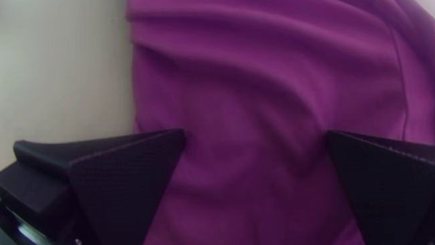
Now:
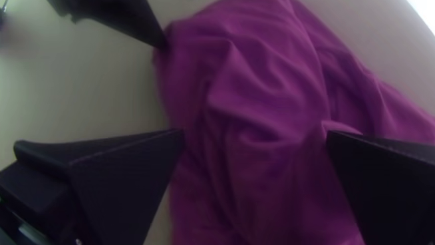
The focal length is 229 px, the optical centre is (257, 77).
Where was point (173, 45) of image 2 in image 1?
moved
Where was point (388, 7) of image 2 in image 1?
out of view
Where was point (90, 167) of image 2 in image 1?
on the gripper
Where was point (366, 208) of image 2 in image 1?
on the gripper
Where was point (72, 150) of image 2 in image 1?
on the gripper
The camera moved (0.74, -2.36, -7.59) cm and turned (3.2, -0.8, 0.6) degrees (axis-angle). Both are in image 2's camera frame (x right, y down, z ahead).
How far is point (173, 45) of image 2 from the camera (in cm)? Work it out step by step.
In image 1: it moved, so can't triangulate
Estimated depth ≈ 17.4 cm
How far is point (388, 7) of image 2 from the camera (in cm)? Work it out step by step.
In image 1: out of view, so can't triangulate
Estimated depth ≈ 26.3 cm
